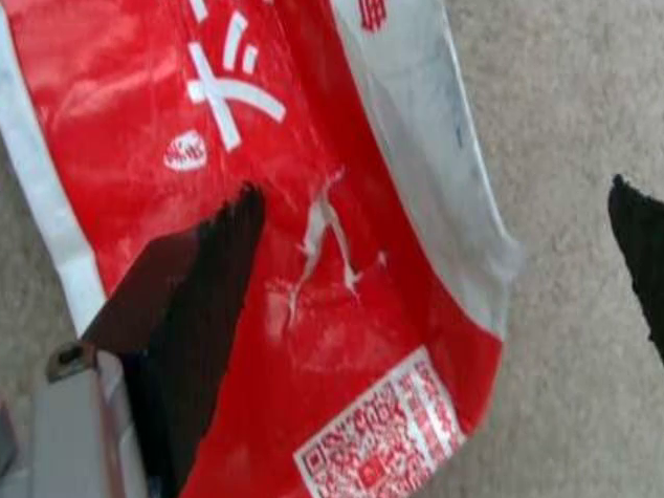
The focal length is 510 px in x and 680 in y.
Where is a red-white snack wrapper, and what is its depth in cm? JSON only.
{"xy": [207, 15], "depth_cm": 12.4}
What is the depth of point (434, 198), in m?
0.106
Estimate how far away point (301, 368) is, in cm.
12.2
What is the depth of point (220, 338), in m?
0.103
